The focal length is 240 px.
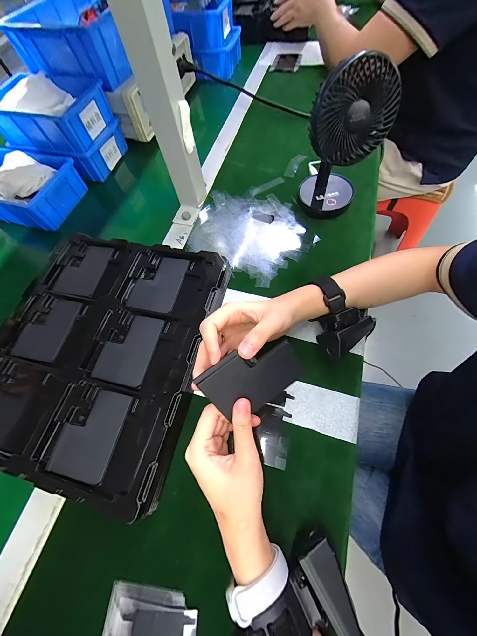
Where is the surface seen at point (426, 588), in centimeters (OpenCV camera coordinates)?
(21.6, 31.0, 27.9)

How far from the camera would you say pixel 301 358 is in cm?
32.2

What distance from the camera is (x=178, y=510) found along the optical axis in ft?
0.888

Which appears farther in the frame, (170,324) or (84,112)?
(84,112)

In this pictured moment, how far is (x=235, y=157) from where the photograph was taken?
53.3cm

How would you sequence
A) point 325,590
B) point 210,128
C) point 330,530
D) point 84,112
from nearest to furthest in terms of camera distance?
point 325,590 → point 330,530 → point 84,112 → point 210,128

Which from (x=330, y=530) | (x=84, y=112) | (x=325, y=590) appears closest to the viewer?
(x=325, y=590)

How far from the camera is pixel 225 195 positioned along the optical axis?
0.468 m

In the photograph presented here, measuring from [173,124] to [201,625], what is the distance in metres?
0.558

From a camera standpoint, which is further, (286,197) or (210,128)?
(210,128)

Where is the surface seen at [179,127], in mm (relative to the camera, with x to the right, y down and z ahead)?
(-81, -264, 337)

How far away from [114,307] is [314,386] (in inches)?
11.33

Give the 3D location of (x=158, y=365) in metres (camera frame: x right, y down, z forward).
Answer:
(-0.099, 0.059, 0.302)

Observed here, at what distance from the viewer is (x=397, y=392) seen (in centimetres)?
46.2

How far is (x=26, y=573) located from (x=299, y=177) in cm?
67.1

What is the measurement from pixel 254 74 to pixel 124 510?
115.1cm

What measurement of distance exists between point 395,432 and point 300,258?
0.336m

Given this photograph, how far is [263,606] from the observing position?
185 millimetres

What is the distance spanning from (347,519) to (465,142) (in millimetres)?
1220

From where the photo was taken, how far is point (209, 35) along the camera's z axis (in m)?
0.611

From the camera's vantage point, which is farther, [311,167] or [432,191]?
[432,191]

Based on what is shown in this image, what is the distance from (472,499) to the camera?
0.264 m

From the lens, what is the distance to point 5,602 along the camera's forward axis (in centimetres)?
24.7
